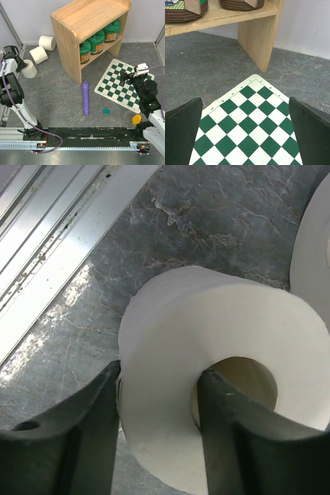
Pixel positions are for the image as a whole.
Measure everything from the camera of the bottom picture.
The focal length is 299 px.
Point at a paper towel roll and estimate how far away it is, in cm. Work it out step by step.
Location: (242, 319)
Endpoints: (120, 419), (314, 311)
Span in pixels = √((314 - 120)² + (419 - 311)²) = 222 px
True span ≈ 9.0 cm
Depth = focal length × true span / span in pixels = 299 × 9.0 / 222 = 12.1 cm
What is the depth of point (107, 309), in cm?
21.3
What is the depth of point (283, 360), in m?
0.123
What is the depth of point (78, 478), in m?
0.065
